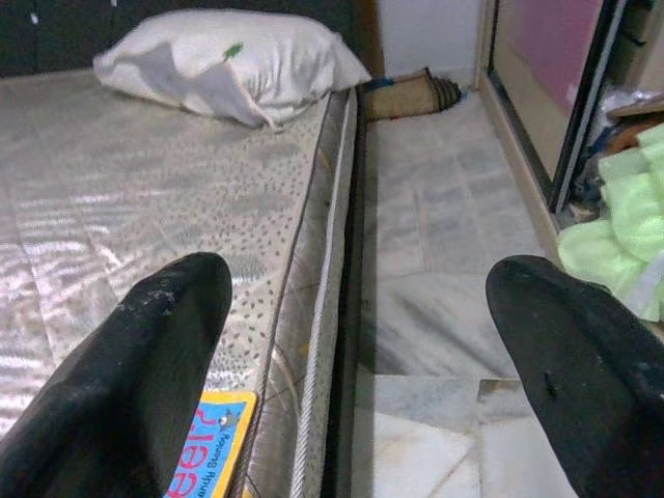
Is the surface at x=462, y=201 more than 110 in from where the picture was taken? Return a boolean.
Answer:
False
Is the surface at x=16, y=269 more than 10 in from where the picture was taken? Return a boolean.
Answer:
True
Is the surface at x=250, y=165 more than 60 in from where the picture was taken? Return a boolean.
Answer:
False
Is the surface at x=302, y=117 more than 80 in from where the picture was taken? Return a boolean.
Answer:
False
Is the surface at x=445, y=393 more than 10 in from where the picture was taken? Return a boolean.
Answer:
True
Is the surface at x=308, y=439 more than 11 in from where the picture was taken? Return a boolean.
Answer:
True
